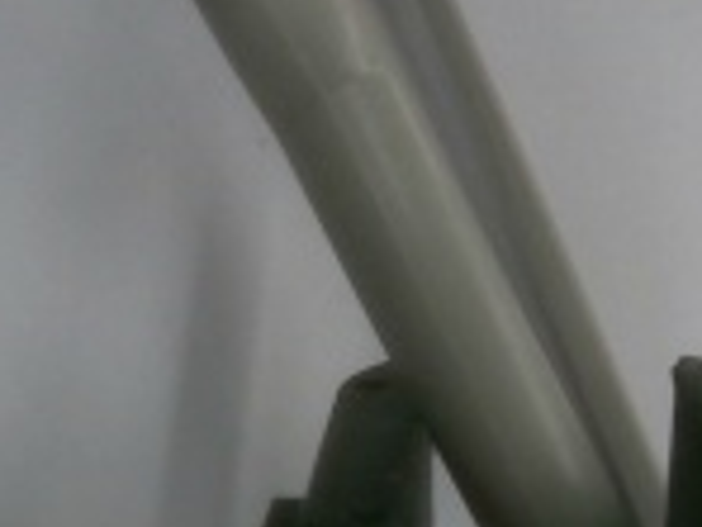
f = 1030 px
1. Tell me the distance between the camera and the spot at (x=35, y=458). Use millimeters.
From the lens, the spot at (x=35, y=458) is about 132 mm away.
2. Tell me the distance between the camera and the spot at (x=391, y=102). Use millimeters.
From the lens, the spot at (x=391, y=102) is about 85 mm away.
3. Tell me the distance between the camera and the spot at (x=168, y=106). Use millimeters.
From the lens, the spot at (x=168, y=106) is about 161 mm away.
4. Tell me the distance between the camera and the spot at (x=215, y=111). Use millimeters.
From the lens, the spot at (x=215, y=111) is about 164 mm away.
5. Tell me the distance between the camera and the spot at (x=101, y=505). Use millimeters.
From the lens, the spot at (x=101, y=505) is about 133 mm away.
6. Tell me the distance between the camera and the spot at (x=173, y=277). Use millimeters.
From the lens, the spot at (x=173, y=277) is about 150 mm away.
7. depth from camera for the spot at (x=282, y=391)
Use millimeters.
Along the camera's viewing axis, the spot at (x=282, y=391) is 150 mm out.
